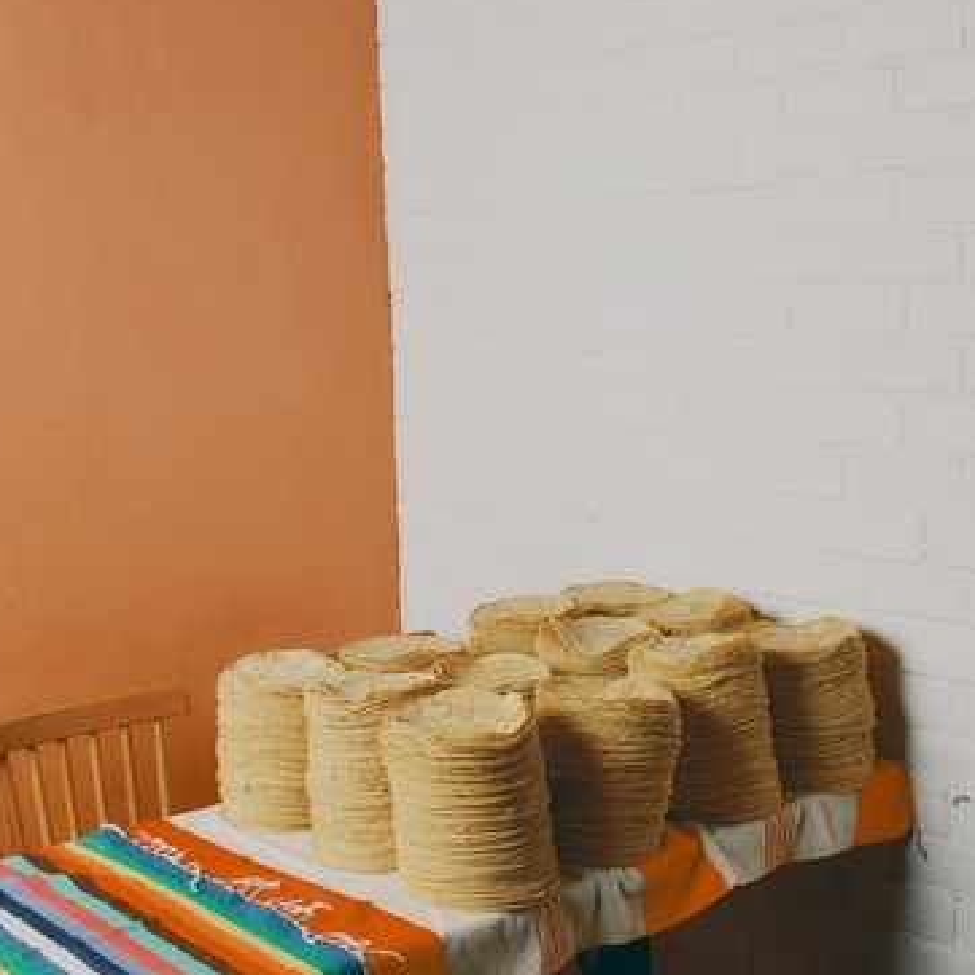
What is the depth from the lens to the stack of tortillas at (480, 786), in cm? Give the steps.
Edges: (469, 685), (469, 915)
Physical size parallel to the image plane ≈ 32.5 cm
Size in the image = 915 - 685 = 230 px
Focal length ≈ 1710 px
Depth = focal length × physical size / size in the image = 1710 × 32.5 / 230 = 241.6 cm
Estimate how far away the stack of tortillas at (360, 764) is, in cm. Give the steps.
Edges: (378, 670), (332, 869)
Physical size parallel to the image plane ≈ 30.8 cm
Size in the image = √((378 - 332)² + (869 - 670)²) = 204 px
Depth = focal length × physical size / size in the image = 1710 × 30.8 / 204 = 258.2 cm
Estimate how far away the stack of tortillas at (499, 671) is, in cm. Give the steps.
Edges: (451, 664), (549, 679)
Physical size parallel to the image plane ≈ 16.4 cm
Size in the image = √((549 - 451)² + (679 - 664)²) = 99 px
Depth = focal length × physical size / size in the image = 1710 × 16.4 / 99 = 283.3 cm
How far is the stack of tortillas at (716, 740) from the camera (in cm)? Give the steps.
Edges: (694, 634), (725, 826)
Physical size parallel to the image plane ≈ 31.0 cm
Size in the image = √((725 - 694)² + (826 - 634)²) = 194 px
Depth = focal length × physical size / size in the image = 1710 × 31.0 / 194 = 273.2 cm
